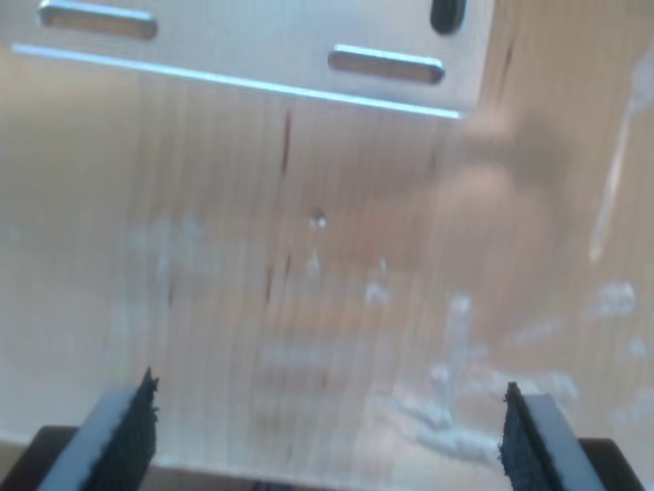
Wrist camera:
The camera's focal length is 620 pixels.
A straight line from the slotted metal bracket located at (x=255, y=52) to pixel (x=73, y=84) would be 50 millimeters long.
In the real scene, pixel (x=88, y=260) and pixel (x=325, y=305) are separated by 68 millimeters, point to point.
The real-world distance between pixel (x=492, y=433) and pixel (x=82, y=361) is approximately 122 millimeters.
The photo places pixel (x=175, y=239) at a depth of 176 millimeters.
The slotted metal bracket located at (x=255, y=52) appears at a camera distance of 166 millimeters.
